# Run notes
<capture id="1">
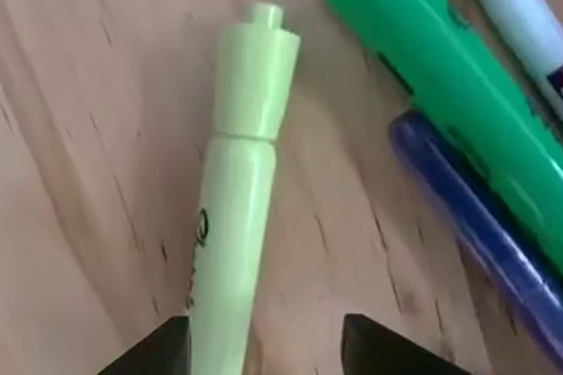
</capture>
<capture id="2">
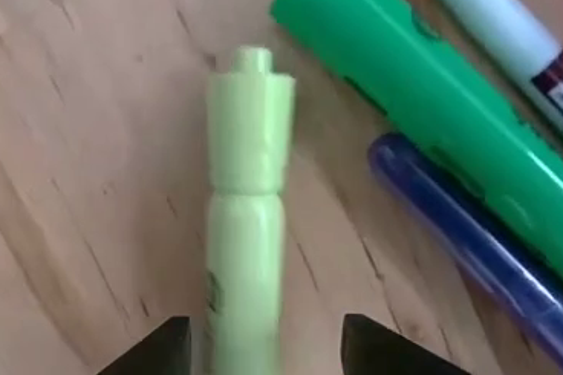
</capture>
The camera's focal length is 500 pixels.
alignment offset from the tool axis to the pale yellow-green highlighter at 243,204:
0.7 centimetres left, then 3.1 centimetres up
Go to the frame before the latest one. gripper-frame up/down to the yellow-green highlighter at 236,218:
2.5 centimetres up
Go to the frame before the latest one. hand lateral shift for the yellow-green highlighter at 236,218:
0.8 centimetres left
